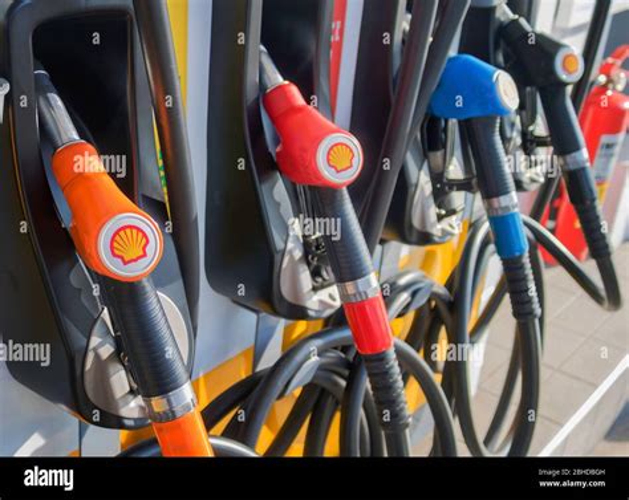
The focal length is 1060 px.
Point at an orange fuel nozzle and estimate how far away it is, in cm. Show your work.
Location: (96, 198)
Edge pixels: (35, 76), (138, 277)
Span in the image = sqrt((138 - 35)^2 + (277 - 76)^2) = 226 px
True span: about 23.7 cm
Distance = focal length * true span / span in the image = 1060 * 23.7 / 226 = 111.2 cm
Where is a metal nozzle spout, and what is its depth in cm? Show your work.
Location: (53, 110)
Edge pixels: (36, 64), (65, 143)
Span in the image = sqrt((65 - 36)^2 + (143 - 64)^2) = 84 px
True span: about 9.4 cm
Distance = focal length * true span / span in the image = 1060 * 9.4 / 84 = 118.6 cm
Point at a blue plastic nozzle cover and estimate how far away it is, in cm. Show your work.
Location: (473, 90)
Edge pixels: (433, 93), (516, 90)
Span in the image = sqrt((516 - 433)^2 + (93 - 90)^2) = 83 px
True span: about 12.6 cm
Distance = focal length * true span / span in the image = 1060 * 12.6 / 83 = 160.9 cm
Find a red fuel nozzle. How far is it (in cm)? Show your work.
Location: (311, 142)
Edge pixels: (268, 90), (348, 185)
Span in the image = sqrt((348 - 268)^2 + (185 - 90)^2) = 124 px
True span: about 15.3 cm
Distance = focal length * true span / span in the image = 1060 * 15.3 / 124 = 130.8 cm
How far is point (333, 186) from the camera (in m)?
1.32
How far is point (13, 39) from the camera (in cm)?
112.3
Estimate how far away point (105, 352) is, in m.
1.27
